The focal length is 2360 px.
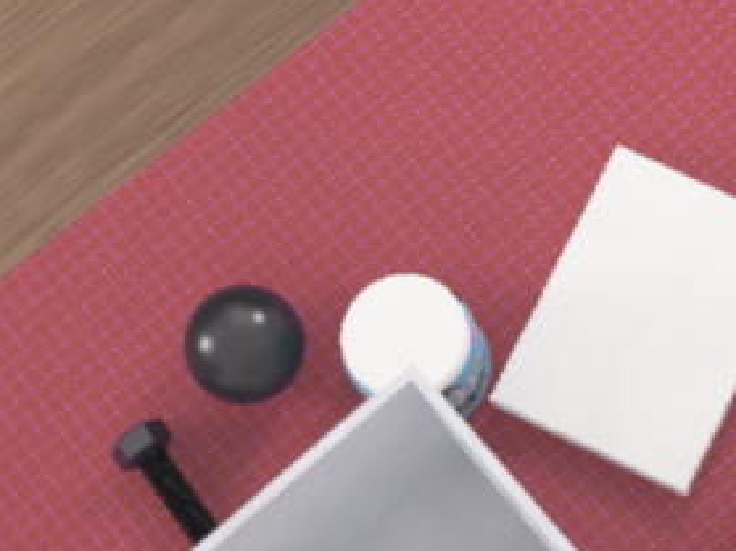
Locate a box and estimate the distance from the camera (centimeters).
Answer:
(650, 320), 135.8 centimeters

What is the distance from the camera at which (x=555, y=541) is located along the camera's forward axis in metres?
1.137

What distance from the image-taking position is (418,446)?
1.290 metres

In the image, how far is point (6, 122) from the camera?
2271 millimetres

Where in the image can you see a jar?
(418, 336)

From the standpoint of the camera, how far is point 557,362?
136.1 centimetres
